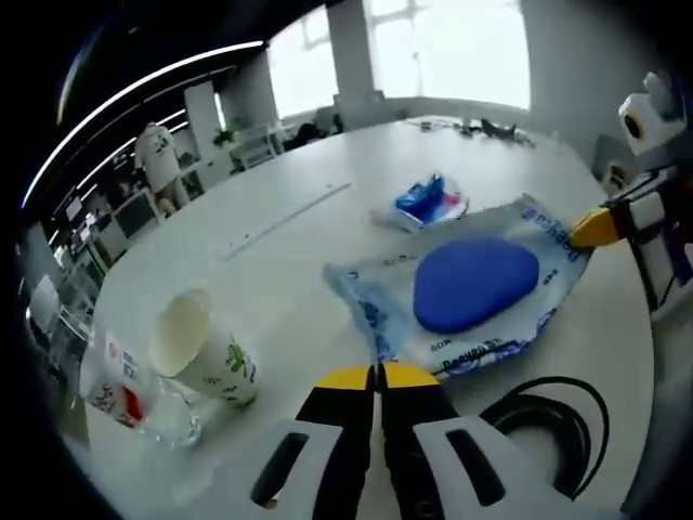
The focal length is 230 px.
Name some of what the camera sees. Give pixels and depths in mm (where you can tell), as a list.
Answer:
- paper cup (203, 347): 100 mm
- plastic wrapper (130, 395)
- black cable (547, 417)
- clear bag (466, 290)
- small blue packet (430, 200): 318 mm

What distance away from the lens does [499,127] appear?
0.802 m

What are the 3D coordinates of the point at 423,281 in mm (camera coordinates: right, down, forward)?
(38, 10, 159)

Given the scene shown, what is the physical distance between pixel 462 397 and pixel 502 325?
5.8 centimetres

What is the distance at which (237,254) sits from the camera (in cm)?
31.4

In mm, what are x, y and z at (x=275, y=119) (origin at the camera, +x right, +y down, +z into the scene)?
(-1745, -2737, 3369)

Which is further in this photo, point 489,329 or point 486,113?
point 486,113

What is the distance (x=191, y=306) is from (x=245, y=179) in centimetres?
70.0

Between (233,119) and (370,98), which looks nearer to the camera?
(370,98)

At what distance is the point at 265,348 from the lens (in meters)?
0.187

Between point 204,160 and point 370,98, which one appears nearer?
point 370,98

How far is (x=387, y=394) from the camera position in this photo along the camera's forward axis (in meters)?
0.079

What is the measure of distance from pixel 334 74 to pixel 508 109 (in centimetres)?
222.9

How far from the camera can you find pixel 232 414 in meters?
0.137

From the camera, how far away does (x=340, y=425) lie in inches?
2.47

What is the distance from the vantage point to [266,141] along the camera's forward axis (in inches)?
101.75

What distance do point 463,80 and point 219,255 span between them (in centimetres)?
241.6

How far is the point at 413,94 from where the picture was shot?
1931 millimetres
